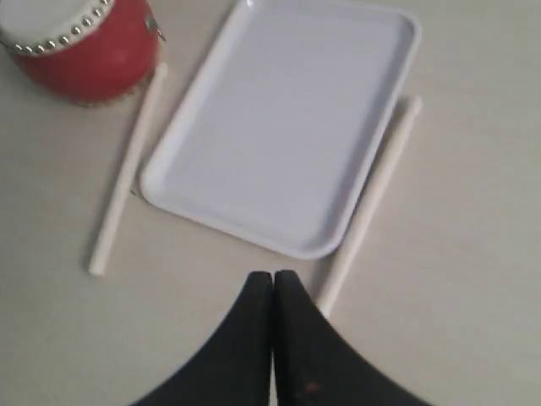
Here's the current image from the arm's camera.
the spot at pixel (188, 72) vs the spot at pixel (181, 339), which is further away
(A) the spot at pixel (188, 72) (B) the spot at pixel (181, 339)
(A) the spot at pixel (188, 72)
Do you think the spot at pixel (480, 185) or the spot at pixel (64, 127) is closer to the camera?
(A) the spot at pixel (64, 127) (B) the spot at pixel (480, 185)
(B) the spot at pixel (480, 185)
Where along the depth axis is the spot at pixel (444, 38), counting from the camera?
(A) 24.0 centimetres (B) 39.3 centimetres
(B) 39.3 centimetres
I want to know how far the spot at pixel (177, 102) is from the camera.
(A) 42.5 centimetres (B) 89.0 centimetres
(A) 42.5 centimetres
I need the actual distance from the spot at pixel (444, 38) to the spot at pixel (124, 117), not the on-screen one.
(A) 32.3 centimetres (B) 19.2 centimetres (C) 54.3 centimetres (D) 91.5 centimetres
(A) 32.3 centimetres
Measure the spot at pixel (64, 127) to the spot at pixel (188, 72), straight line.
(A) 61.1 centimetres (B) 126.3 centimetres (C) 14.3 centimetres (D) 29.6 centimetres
(C) 14.3 centimetres
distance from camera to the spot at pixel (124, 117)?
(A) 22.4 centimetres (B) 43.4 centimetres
(B) 43.4 centimetres
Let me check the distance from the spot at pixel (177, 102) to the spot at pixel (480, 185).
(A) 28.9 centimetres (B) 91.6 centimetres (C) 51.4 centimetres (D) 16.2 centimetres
(A) 28.9 centimetres
